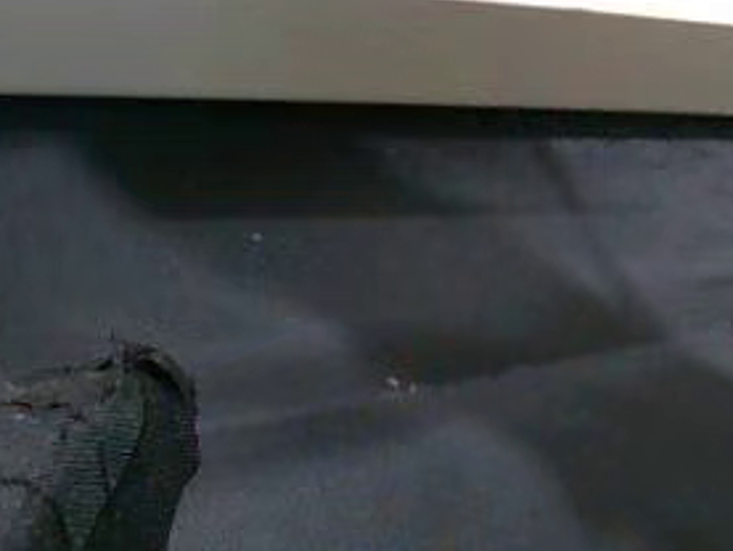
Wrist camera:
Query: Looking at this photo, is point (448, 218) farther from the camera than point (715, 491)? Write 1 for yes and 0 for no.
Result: 1
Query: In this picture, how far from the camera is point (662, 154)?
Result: roughly 29.4 cm
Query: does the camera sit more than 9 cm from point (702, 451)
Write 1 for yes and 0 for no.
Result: 1
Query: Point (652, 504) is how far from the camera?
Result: roughly 20.0 cm
